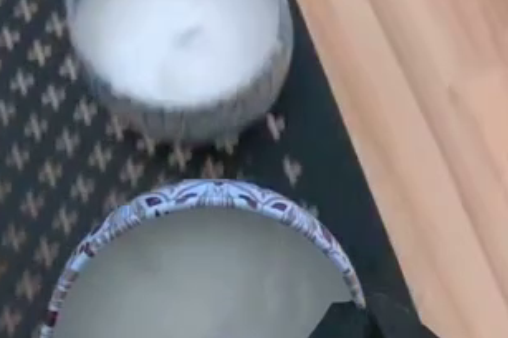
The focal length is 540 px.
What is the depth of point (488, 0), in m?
0.349
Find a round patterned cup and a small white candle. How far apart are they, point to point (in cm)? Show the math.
Round patterned cup: at (210, 118), depth: about 14.3 cm
Small white candle: at (177, 4), depth: about 14.7 cm
Offset in the image plane: about 3.4 cm
Depth offset = 14.7 - 14.3 = 0.4 cm
Straight-line distance = sqrt(offset in the image plane^2 + depth offset^2) = sqrt(3.4^2 + 0.4^2) = 3.4 cm
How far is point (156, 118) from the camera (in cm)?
14.3
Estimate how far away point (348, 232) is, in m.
0.182
